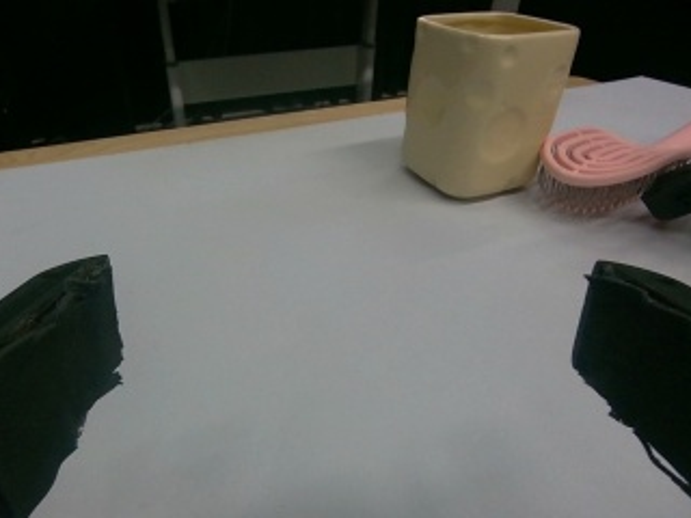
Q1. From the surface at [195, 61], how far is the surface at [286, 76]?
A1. 34 centimeters

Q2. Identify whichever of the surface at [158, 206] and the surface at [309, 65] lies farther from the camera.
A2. the surface at [309, 65]

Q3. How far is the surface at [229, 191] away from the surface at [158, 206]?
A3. 5 centimeters

